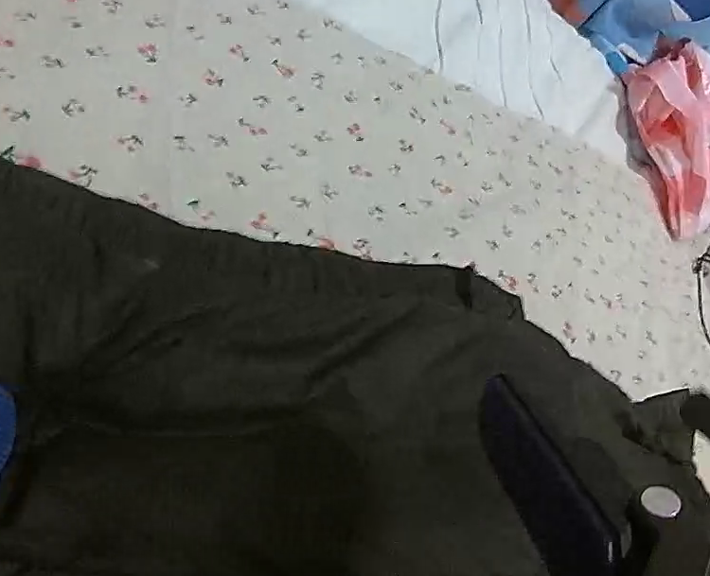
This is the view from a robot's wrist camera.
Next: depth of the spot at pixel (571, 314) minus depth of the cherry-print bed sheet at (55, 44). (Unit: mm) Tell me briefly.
Looks like 180 millimeters.

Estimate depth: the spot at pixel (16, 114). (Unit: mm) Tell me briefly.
Somewhere near 221 millimeters.

